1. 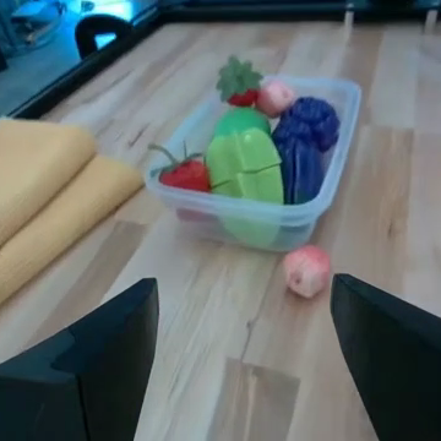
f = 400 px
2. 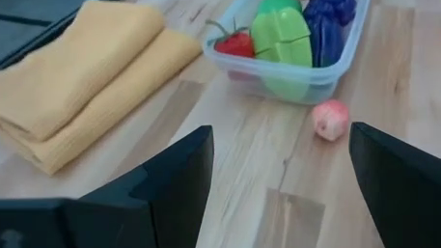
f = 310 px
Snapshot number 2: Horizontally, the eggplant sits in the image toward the right.
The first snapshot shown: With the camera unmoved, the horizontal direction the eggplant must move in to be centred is left.
